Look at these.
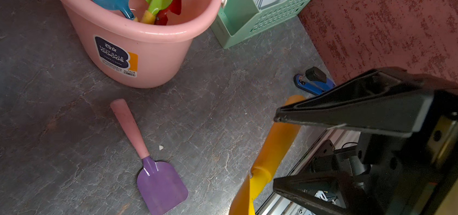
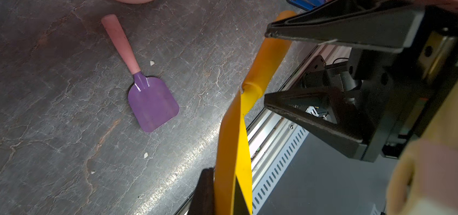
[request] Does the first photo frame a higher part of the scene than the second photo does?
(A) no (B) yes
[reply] (B)
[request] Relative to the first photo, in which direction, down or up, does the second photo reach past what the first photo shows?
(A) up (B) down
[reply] (B)
